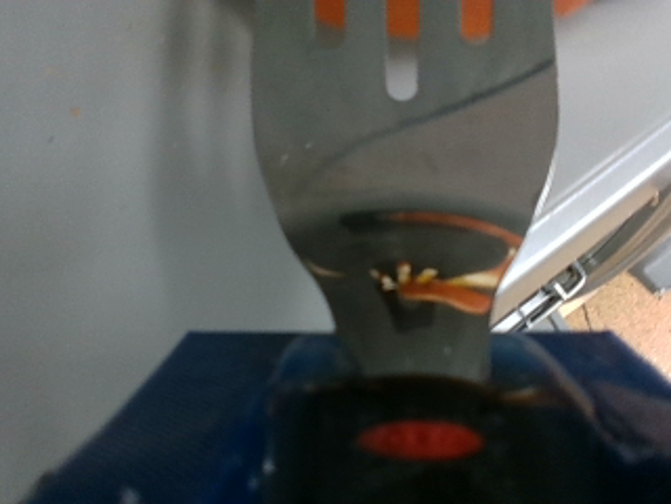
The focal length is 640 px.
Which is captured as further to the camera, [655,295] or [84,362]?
[655,295]

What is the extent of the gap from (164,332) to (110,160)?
0.144 feet

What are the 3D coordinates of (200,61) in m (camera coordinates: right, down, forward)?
(-0.037, -0.048, 0.164)

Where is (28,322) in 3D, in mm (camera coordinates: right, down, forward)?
(-71, 16, 144)

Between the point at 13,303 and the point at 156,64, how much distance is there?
67 millimetres

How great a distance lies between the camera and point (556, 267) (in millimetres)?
178

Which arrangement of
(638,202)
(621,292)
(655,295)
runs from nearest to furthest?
(638,202) → (655,295) → (621,292)

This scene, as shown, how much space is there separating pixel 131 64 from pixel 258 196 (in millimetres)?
47

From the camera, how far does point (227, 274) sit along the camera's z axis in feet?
0.500

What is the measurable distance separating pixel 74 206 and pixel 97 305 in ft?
0.080

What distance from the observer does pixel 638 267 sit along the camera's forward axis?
0.306 m

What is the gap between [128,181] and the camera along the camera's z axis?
155 millimetres

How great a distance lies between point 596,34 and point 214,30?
10.5 cm

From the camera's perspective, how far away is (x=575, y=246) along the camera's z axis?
180 millimetres

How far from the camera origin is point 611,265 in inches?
11.17

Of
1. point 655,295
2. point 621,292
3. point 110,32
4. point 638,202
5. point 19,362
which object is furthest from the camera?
point 621,292

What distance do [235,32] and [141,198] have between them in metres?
0.050

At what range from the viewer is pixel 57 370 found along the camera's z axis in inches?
5.61

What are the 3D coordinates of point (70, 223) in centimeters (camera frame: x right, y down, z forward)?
(-6.4, -0.6, 15.1)

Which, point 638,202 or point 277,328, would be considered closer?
point 277,328

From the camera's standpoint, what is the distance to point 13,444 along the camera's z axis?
138mm

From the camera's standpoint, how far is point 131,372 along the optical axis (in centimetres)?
14.4

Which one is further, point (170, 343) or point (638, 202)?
point (638, 202)
